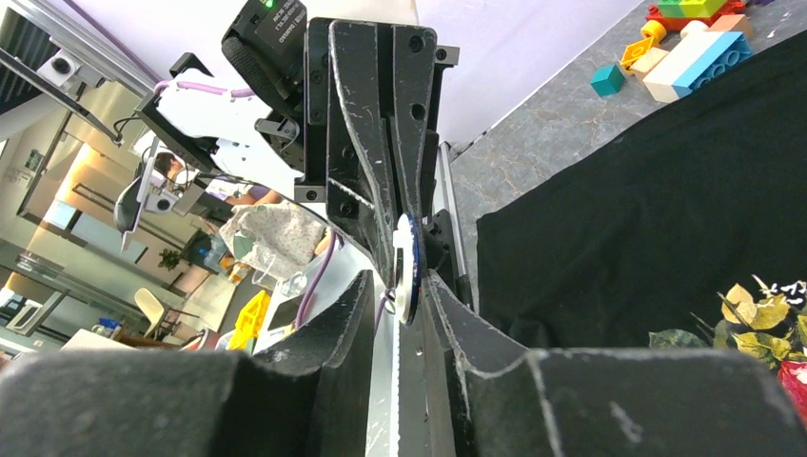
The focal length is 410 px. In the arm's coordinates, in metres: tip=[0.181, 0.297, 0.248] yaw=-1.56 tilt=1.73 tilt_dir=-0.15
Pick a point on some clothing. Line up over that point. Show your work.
Clothing: pixel (668, 218)
Where the gripper would land: (405, 282)
Error right in the picture ≈ 0.095 m
Error up in the picture ≈ 0.173 m
Picture right, in the arm's axes = (cos(yaw), sin(yaw)) = (cos(-1.56), sin(-1.56)) = (0.011, -1.000)
Picture up, in the arm's axes = (-sin(yaw), cos(yaw)) = (1.000, 0.011)
Move = error right × picture right + error up × picture up = 0.095 × (0.011, -1.000) + 0.173 × (1.000, 0.011) = (0.174, -0.093) m
Target = tip + move = (0.181, 0.297) + (0.174, -0.093) = (0.355, 0.204) m
Distance to move = √(0.174² + (-0.093)²) = 0.197 m
Lined up before moving (within 0.02 m)? 0.197 ≥ 0.02, so no
